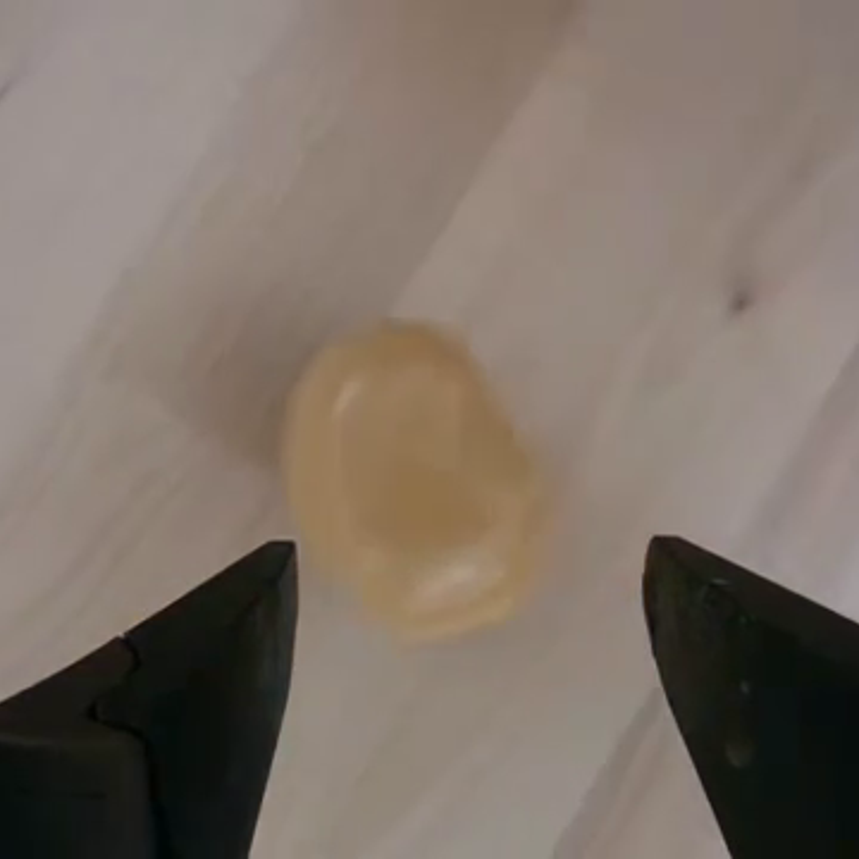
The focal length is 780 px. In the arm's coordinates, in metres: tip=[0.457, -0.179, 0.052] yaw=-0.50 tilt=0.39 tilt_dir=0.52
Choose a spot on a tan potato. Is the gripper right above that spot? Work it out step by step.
Tan potato: at (428, 581)
Where the gripper would land: (392, 532)
Gap right in the picture ≈ 0.006 m
Gap up in the picture ≈ -0.009 m
Picture right, in the arm's axes = (cos(yaw), sin(yaw)) = (cos(-0.50), sin(-0.50)) = (0.878, -0.479)
Picture up, in the arm's axes = (-sin(yaw), cos(yaw)) = (0.479, 0.878)
Move = gap right × picture right + gap up × picture up = 0.006 × (0.878, -0.479) + (-0.009) × (0.479, 0.878) = (0.001, -0.011) m
Goal = tip + move = (0.457, -0.179) + (0.001, -0.011) = (0.458, -0.190) m
Distance to move = √(0.001² + (-0.011)²) = 0.011 m
Lined up (within 0.02 m)? 0.011 < 0.02, so yes
